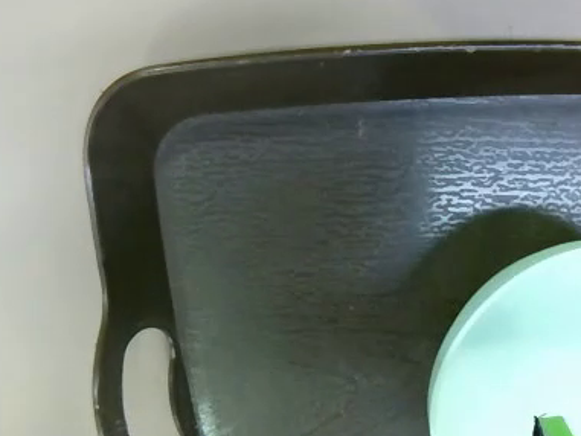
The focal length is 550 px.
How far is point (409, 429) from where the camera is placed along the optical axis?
22.8cm

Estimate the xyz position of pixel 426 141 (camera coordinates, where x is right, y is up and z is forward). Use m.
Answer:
(0.050, 0.029, 0.200)

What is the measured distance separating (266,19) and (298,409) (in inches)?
6.21

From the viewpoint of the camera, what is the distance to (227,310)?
0.217 m

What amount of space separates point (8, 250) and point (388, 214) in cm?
15.6

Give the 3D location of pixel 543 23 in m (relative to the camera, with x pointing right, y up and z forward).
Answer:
(0.096, 0.076, 0.189)

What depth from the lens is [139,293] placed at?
0.707 feet

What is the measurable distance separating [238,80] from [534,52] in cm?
11.0

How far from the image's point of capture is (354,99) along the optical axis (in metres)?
0.196

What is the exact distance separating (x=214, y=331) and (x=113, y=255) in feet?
0.166

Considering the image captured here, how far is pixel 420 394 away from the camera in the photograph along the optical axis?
0.733 feet

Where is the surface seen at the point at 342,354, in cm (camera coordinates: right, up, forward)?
(2.1, -5.6, 22.1)

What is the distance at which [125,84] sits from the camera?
0.645 ft

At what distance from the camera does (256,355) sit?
221 millimetres

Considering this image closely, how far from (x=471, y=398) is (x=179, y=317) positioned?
120 millimetres

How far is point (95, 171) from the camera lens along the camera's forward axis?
0.204 meters

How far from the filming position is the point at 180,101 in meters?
0.198

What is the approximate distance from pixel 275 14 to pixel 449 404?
158mm
